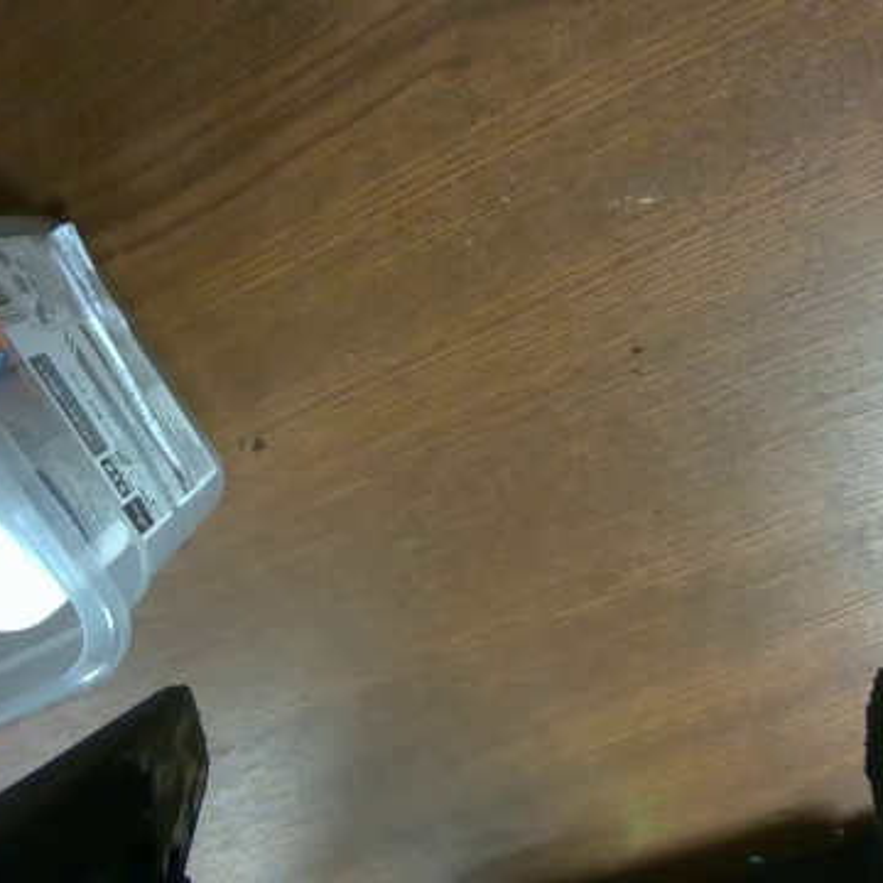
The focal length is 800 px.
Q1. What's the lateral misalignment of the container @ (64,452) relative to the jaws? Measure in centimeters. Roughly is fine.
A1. left: 11 cm

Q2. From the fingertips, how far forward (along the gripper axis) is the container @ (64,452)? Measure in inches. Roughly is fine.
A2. 4 in

